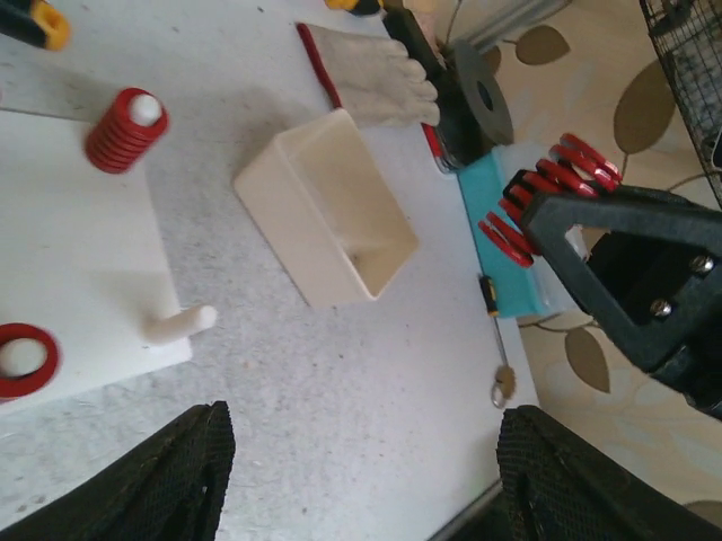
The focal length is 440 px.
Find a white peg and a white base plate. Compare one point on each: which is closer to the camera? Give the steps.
White peg: pixel (24, 355), depth ≈ 16.8 cm
White base plate: pixel (84, 267), depth ≈ 24.5 cm
Comparison: 16.8 < 24.5
Closer to the camera: white peg
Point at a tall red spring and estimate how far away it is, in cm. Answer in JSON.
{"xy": [116, 141], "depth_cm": 24.4}
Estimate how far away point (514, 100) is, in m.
0.82
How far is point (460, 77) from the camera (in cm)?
67.5
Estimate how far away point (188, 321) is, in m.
0.23
